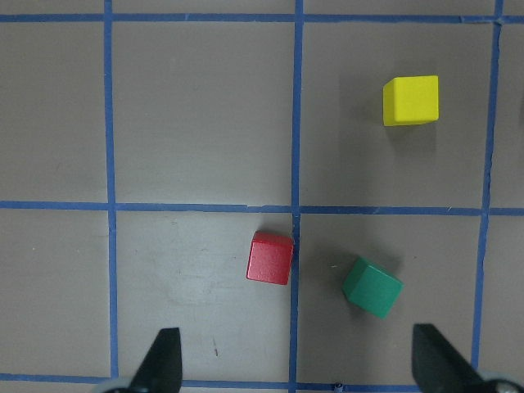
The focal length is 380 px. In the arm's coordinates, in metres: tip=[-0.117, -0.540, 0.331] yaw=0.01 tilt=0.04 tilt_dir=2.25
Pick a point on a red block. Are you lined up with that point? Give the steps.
Red block: at (272, 250)
Spot straight below the gripper: (281, 223)
Gap right in the image ≈ -0.012 m
Gap up in the image ≈ -0.023 m
Image right, in the arm's axes = (cos(yaw), sin(yaw)) = (cos(0.01), sin(0.01)) = (1.000, 0.010)
Image up, in the arm's axes = (-sin(yaw), cos(yaw)) = (-0.010, 1.000)
Move = gap right * image right + gap up * image up = -0.012 * (1.000, 0.010) + (-0.023) * (-0.010, 1.000) = (-0.012, -0.023) m
New position = tip + move = (-0.117, -0.540) + (-0.012, -0.023) = (-0.129, -0.563) m
Distance to move = sqrt((-0.012)^2 + (-0.023)^2) = 0.026 m
Lined up (within 0.02 m)? 0.026 >= 0.02, so no
